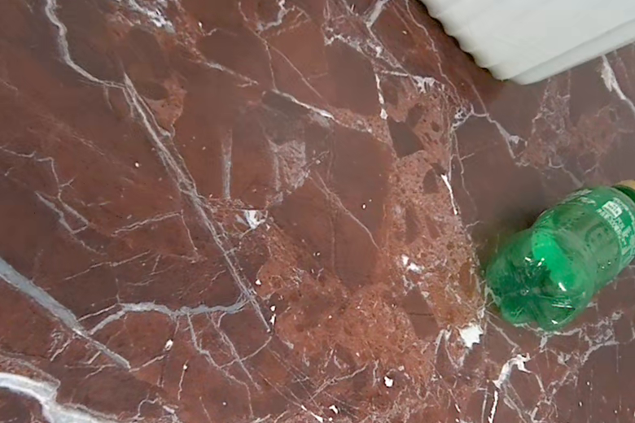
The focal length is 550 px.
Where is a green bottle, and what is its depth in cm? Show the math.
Location: (570, 254)
Endpoints: (539, 217), (606, 283)
Size in the image = sqrt((606 - 539)^2 + (283 - 217)^2) = 94 px
Real size: about 6.5 cm
Depth = focal length * real size / size in the image = 550 * 6.5 / 94 = 38.0 cm
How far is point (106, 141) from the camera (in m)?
0.264
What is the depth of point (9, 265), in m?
0.237
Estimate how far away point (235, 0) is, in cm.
30.9
